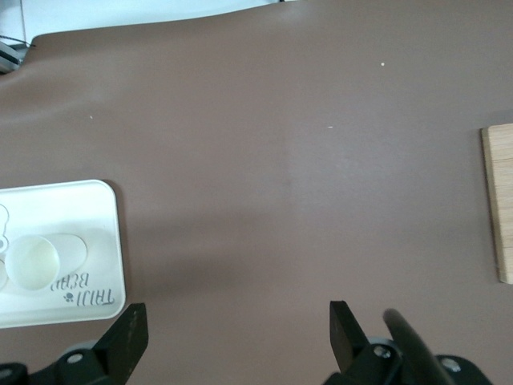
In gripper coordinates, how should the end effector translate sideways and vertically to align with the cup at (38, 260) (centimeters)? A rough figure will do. Left 30 cm; down 7 cm.
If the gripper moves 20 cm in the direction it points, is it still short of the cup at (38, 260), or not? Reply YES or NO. YES.
